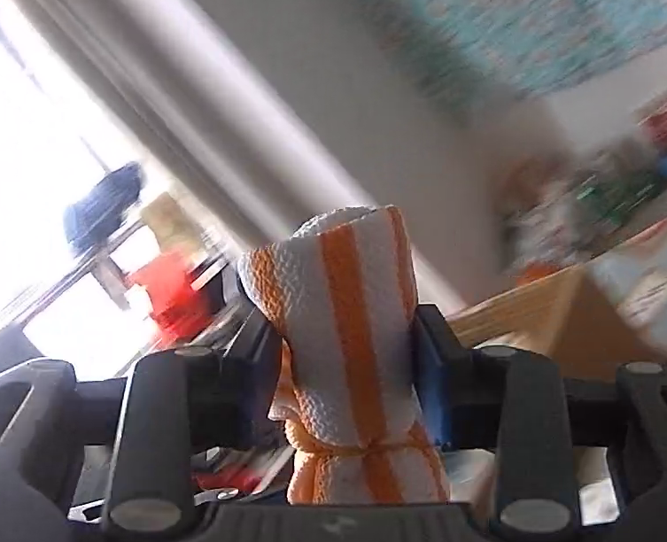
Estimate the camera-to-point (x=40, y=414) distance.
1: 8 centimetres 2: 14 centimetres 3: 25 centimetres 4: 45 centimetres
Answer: 1
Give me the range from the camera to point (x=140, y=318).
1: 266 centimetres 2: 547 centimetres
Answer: 1
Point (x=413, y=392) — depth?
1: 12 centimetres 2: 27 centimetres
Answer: 1
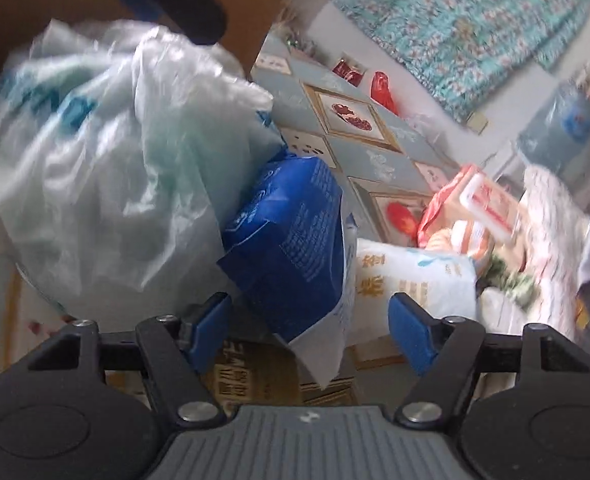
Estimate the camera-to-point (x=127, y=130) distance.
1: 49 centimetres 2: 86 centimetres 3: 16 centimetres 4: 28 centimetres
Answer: 3
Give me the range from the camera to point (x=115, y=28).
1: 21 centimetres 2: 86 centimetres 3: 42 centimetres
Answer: 1
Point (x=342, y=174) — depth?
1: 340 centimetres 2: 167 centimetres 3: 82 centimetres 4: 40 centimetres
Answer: 4
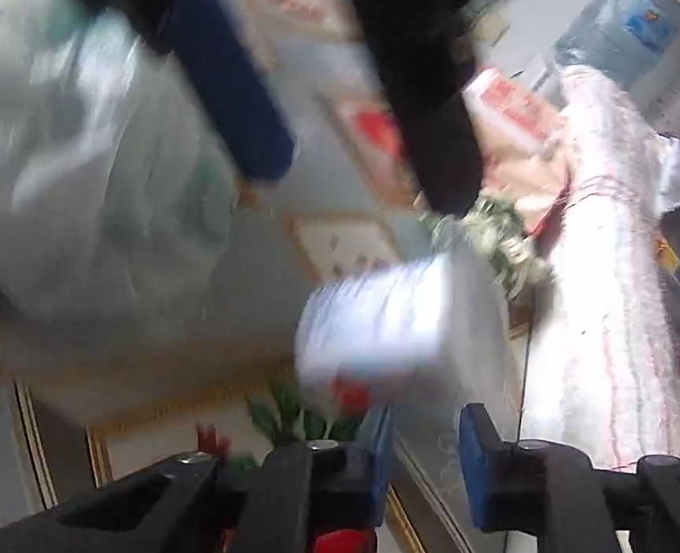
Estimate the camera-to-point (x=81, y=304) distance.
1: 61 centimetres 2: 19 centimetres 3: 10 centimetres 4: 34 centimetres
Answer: 2
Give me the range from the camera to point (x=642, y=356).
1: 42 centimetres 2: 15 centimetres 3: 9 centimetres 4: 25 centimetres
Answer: 4
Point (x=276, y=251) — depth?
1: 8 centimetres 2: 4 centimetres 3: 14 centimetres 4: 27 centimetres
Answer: 4
